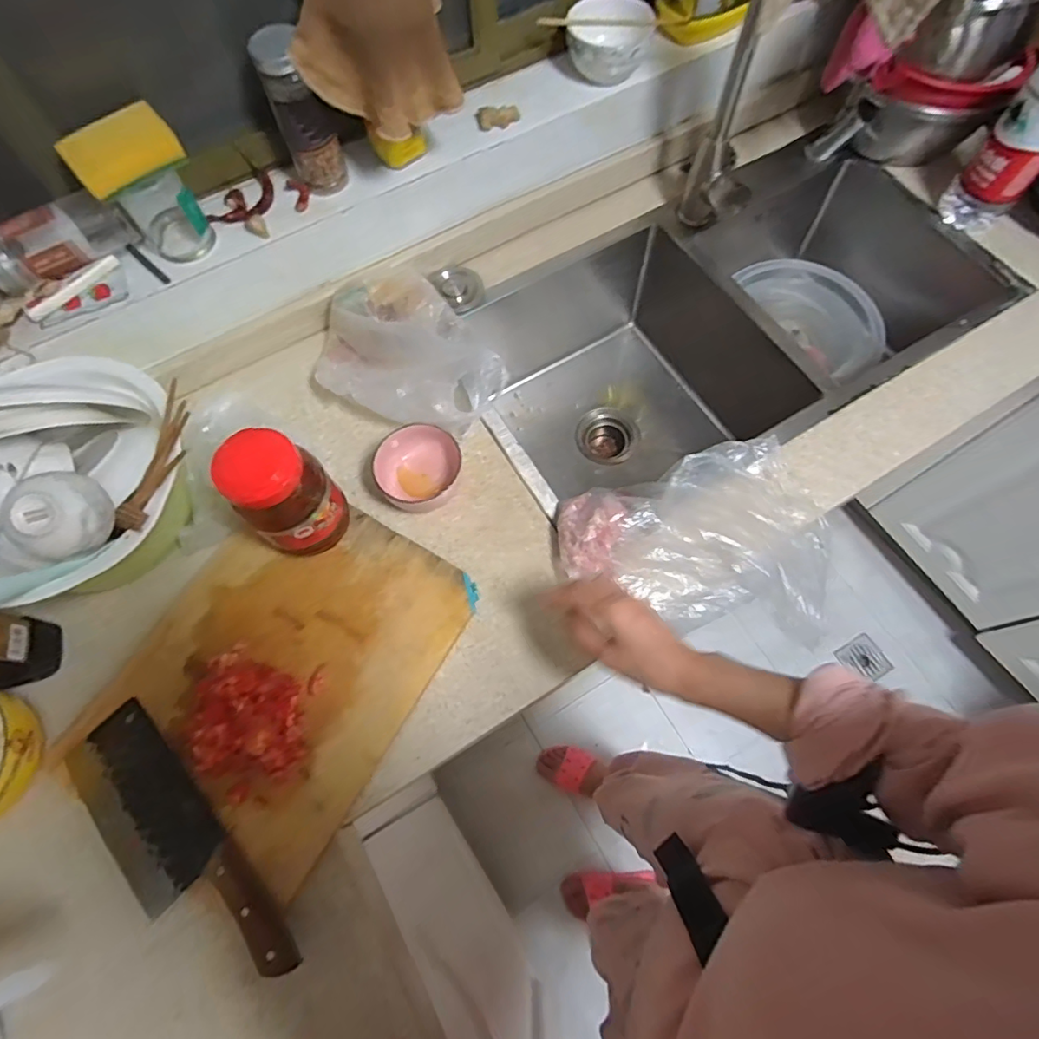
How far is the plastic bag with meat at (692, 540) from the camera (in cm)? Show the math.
Opposite edges: (556, 540), (826, 540)
True span ≈ 30.5 cm
Apparent span = 826 - 556 = 270 px
Focal length ≈ 540 px
Distance from the camera = focal length · true span / apparent span = 540 · 30.5 / 270 = 61.0 cm
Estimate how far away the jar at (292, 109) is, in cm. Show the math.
Opposite edges: (264, 26), (334, 194)
True span ≈ 20.6 cm
Apparent span = √((334 - 264)² + (194 - 26)²) = 182 px
Distance from the camera = focal length · true span / apparent span = 540 · 20.6 / 182 = 61.1 cm
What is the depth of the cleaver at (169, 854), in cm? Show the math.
Opposite edges: (109, 713), (280, 976)
True span ≈ 30.6 cm
Apparent span = √((280 - 109)² + (976 - 713)²) = 314 px
Distance from the camera = focal length · true span / apparent span = 540 · 30.6 / 314 = 52.6 cm
